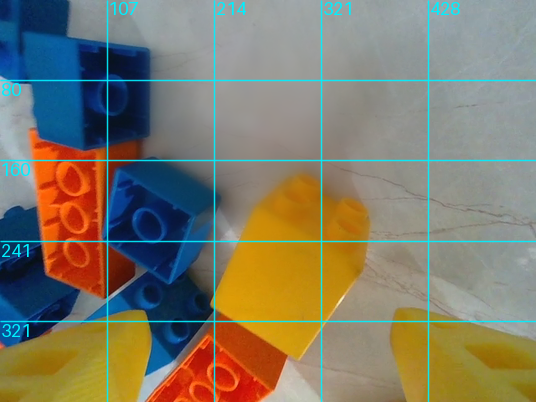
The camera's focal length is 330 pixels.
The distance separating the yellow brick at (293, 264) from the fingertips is 2.1 cm.
